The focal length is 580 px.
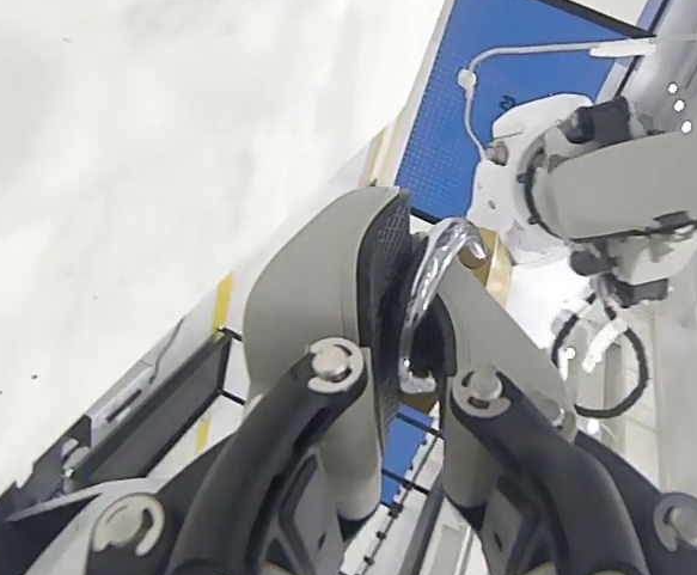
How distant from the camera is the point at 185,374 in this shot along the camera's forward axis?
2.35 m

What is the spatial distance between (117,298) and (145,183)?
7.4 cm

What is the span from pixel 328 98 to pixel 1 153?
0.30 meters

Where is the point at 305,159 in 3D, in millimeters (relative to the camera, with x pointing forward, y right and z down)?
(491, -36, -109)

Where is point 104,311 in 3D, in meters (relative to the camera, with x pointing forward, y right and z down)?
(0.323, -0.130, 0.012)

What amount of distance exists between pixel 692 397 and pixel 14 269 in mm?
10846

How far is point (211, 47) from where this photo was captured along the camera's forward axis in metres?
0.27

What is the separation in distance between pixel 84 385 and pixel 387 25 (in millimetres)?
383

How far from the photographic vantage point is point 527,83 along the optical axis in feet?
9.94

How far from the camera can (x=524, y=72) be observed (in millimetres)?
3007

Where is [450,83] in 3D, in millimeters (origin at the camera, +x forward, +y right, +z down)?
(3233, 590, -1197)

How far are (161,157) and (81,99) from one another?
0.231ft

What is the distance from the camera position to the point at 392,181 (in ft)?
12.54

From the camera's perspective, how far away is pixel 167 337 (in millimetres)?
2161

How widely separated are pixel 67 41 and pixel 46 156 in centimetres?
4.4

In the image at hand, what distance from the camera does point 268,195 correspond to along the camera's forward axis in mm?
457

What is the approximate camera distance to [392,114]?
0.72 metres

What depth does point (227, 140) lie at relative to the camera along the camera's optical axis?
341 mm
